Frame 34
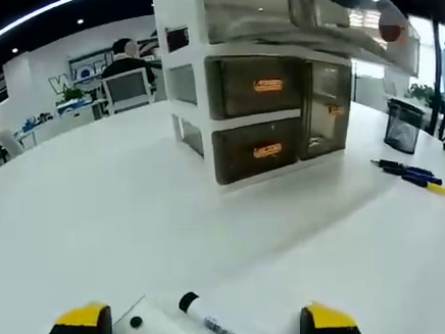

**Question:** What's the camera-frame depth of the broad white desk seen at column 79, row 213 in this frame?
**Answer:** about 8.4 inches

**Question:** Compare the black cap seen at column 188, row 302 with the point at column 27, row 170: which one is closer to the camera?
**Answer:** the black cap seen at column 188, row 302

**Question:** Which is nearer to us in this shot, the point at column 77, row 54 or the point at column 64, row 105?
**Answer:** the point at column 64, row 105

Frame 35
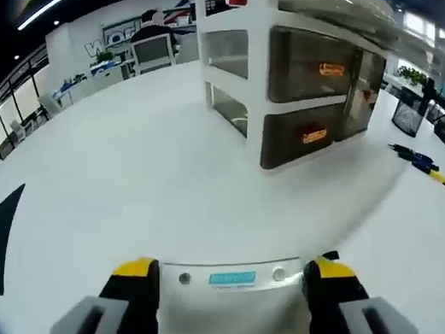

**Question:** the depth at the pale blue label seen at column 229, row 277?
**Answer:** about 4.1 inches

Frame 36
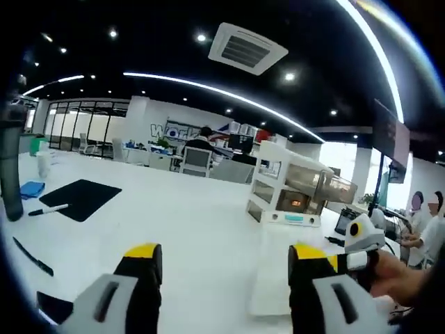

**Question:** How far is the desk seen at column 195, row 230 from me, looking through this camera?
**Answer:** about 12.9 inches

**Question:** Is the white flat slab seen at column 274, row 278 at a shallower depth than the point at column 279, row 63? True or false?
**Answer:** true

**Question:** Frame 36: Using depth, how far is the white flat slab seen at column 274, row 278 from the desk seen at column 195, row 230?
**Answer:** about 8.2 inches

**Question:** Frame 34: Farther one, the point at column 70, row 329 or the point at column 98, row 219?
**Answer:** the point at column 98, row 219

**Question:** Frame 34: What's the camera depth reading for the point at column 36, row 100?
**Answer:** about 132.0 inches

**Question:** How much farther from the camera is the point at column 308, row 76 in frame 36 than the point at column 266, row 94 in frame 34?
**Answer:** 71.1 inches

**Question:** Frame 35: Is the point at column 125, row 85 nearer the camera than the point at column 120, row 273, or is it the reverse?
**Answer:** the point at column 120, row 273

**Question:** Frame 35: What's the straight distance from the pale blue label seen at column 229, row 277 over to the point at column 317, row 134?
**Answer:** about 6.0 inches

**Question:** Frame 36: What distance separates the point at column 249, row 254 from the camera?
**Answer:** about 10.7 inches

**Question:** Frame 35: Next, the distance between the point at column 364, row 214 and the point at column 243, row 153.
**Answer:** about 5.8 inches

